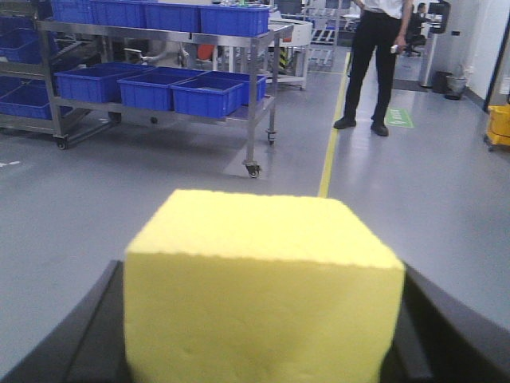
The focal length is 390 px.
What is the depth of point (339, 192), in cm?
242.4
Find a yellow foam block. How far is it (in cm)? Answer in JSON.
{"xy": [250, 289], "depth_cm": 7.5}
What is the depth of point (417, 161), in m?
2.934
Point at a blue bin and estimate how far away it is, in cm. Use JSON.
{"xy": [202, 96], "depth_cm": 237.9}
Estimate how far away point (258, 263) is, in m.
0.074
